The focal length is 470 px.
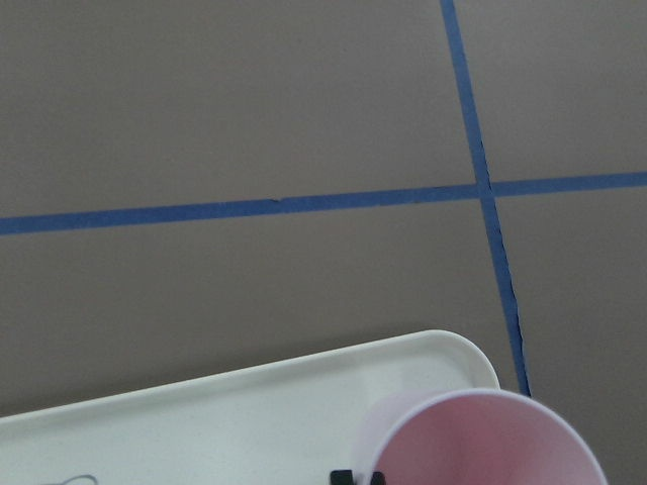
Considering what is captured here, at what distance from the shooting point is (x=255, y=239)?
0.277 meters

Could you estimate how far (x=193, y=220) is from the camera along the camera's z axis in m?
0.276

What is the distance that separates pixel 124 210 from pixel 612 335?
0.304 meters

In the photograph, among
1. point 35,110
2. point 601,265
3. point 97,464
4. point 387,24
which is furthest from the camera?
point 387,24

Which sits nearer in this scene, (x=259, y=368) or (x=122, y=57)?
(x=259, y=368)

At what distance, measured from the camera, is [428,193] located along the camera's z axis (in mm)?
297

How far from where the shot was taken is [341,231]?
285 millimetres

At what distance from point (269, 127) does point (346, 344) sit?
141mm

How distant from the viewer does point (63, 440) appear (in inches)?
9.41

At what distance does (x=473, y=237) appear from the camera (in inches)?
11.58

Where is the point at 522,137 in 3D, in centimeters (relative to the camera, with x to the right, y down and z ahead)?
(13.3, -7.2, 31.5)

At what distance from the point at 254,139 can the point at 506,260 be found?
17.4 centimetres

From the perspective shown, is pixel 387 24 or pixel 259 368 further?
pixel 387 24

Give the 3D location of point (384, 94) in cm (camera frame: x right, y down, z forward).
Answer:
(4.0, -10.0, 31.1)

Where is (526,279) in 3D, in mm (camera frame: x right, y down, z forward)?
(125, 21, 292)

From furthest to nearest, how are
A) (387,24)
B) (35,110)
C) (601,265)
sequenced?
(387,24), (601,265), (35,110)

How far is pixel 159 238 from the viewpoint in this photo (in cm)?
27.1

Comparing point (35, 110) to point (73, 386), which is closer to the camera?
point (73, 386)

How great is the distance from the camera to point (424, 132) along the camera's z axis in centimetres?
30.7

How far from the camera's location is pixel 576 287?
29.5cm

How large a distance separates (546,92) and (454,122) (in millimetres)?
74

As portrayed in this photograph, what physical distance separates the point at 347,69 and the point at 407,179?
0.085 metres

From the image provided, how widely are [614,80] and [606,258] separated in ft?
0.440
